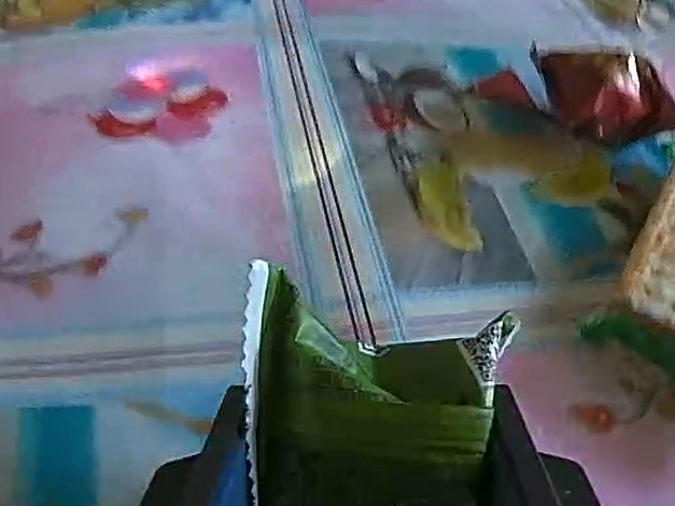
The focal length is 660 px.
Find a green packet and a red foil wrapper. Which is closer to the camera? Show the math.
Green packet: pixel (351, 430), depth ≈ 10.4 cm
Red foil wrapper: pixel (608, 95), depth ≈ 21.3 cm
Depths: 10.4 < 21.3
Closer to the camera: green packet
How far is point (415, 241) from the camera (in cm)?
19.0
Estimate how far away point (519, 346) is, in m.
0.170
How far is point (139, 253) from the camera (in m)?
0.174
